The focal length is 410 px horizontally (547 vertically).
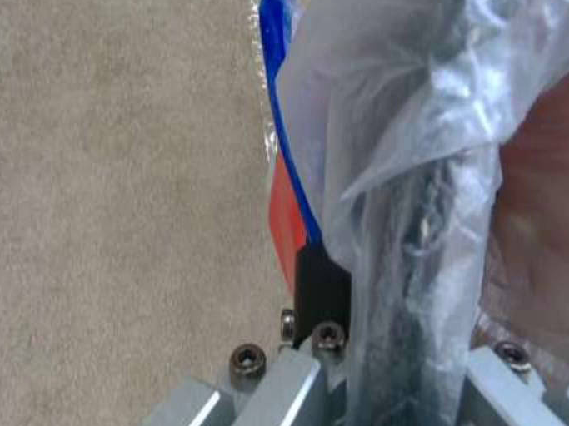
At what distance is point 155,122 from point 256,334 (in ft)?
0.675

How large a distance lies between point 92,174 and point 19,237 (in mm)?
80

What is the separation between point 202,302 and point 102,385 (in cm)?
11.5

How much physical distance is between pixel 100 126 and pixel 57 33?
0.270ft

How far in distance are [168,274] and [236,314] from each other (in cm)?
7.9

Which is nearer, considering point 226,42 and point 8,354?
point 8,354

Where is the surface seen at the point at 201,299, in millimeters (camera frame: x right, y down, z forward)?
(-90, 71, 445)

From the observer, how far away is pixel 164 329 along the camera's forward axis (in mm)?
434

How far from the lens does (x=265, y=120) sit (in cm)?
48.2

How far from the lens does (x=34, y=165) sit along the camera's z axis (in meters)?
0.421

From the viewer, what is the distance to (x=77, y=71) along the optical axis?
0.439 m

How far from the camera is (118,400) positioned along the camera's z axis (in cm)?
41.6

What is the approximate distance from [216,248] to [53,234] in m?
0.160

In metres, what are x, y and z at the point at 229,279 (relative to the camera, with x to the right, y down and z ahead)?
(-0.060, 0.055, 0.454)

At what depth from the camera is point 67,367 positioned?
1.341ft

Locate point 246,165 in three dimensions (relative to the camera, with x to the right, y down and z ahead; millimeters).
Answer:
(-43, -40, 472)

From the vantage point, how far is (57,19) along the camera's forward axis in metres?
0.440

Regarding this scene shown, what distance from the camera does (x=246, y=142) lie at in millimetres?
475

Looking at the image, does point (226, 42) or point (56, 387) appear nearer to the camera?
point (56, 387)

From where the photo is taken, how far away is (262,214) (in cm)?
47.0
